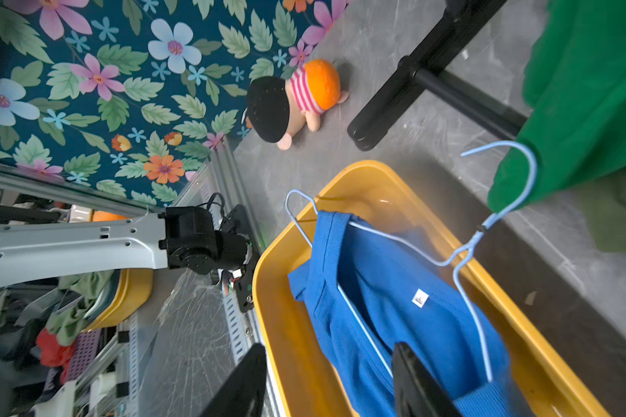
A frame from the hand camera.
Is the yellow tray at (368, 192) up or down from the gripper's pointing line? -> down
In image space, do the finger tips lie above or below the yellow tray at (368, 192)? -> below
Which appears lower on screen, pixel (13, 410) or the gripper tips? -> pixel (13, 410)
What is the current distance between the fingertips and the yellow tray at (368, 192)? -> around 0.263 m
